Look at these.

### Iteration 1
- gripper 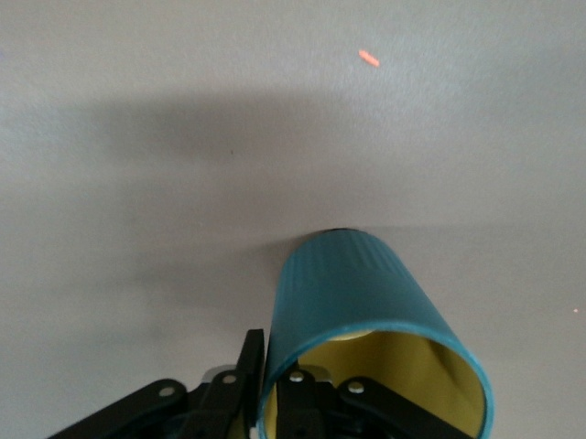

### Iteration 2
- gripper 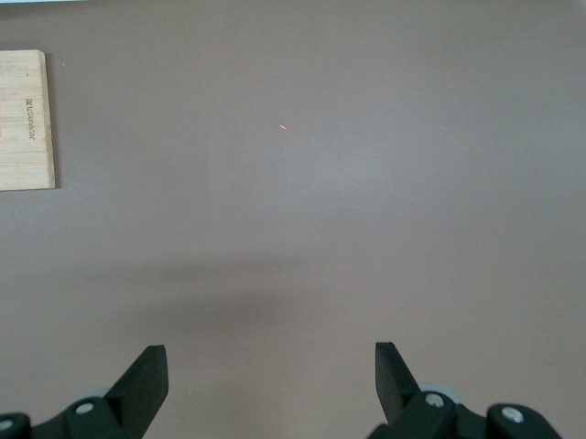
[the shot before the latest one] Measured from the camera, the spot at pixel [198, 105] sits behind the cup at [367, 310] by six centimetres.
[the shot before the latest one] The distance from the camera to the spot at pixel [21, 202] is twenty-one centimetres.
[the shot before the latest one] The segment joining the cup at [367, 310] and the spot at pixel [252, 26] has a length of fifteen centimetres.
